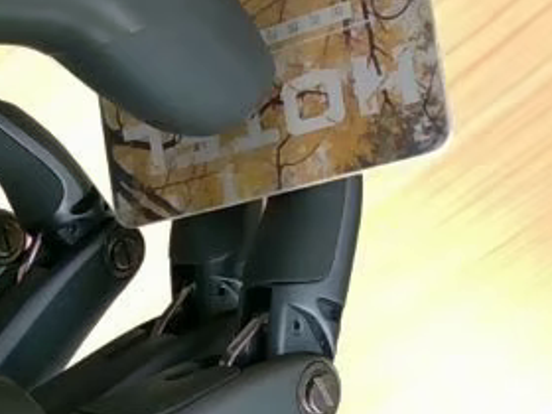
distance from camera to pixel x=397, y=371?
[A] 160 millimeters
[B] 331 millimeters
[B] 331 millimeters

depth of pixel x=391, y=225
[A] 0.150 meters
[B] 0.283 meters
[B] 0.283 meters

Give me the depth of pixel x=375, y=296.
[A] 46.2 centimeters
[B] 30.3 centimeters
[B] 30.3 centimeters

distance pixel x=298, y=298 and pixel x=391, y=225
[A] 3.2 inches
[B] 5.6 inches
[B] 5.6 inches

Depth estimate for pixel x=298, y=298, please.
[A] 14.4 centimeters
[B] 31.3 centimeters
[A] 14.4 centimeters

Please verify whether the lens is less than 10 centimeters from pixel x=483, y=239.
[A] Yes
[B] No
[B] No

